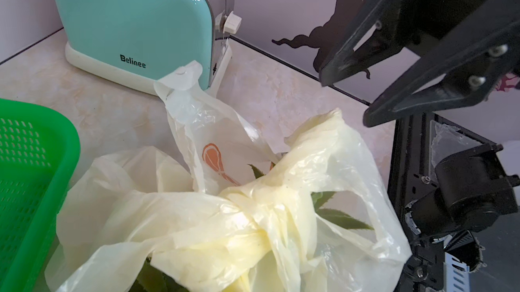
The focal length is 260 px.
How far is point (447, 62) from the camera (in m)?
0.13
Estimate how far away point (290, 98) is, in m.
0.56
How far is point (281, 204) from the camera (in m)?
0.11
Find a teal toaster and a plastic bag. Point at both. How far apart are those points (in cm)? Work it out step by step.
Teal toaster: pixel (145, 7), depth ≈ 37.0 cm
Plastic bag: pixel (237, 236), depth ≈ 10.1 cm
Gap in the image plane ≈ 27.6 cm
Depth gap = 37.0 - 10.1 = 26.9 cm
Straight-line distance = √(gap in the image plane² + depth gap²) = √(27.6² + 26.9²) = 38.5 cm
